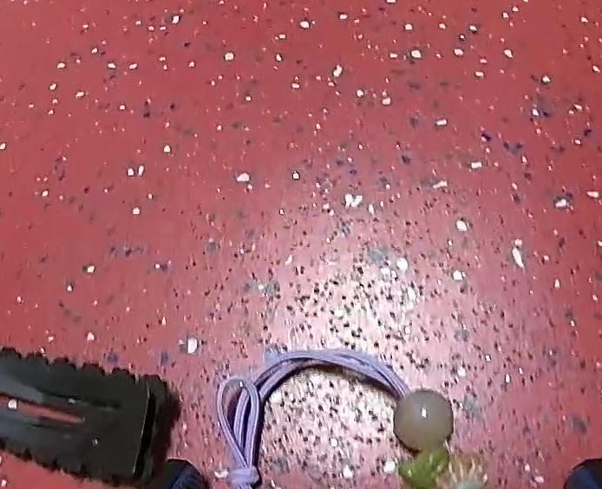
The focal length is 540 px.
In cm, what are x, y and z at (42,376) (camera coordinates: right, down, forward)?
(-7.0, 3.2, 12.8)

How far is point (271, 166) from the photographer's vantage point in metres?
0.154

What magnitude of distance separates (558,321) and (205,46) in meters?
0.149

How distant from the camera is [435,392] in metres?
0.116

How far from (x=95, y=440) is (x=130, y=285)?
44 mm

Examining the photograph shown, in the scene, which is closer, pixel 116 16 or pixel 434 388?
pixel 434 388

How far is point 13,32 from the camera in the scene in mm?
217

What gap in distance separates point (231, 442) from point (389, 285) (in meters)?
0.055

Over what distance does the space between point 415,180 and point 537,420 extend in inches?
2.82

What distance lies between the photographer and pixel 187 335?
13.4 cm

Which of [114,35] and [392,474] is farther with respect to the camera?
[114,35]

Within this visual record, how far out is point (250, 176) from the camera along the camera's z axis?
0.153m

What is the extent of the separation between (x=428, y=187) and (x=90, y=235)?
99 millimetres

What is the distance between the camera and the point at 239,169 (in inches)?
6.09

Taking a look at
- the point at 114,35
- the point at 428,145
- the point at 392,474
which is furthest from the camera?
the point at 114,35

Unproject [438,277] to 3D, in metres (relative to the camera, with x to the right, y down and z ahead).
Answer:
(0.034, 0.008, 0.131)

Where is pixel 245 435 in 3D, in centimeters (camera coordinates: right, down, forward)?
(-1.4, 4.4, 11.9)

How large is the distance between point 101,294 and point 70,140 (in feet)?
0.208

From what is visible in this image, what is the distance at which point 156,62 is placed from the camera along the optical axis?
183mm

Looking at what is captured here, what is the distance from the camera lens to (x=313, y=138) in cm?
15.6

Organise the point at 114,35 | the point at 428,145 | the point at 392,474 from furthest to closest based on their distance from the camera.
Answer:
1. the point at 114,35
2. the point at 428,145
3. the point at 392,474

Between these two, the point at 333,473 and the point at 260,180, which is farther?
the point at 260,180

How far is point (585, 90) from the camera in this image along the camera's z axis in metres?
0.154
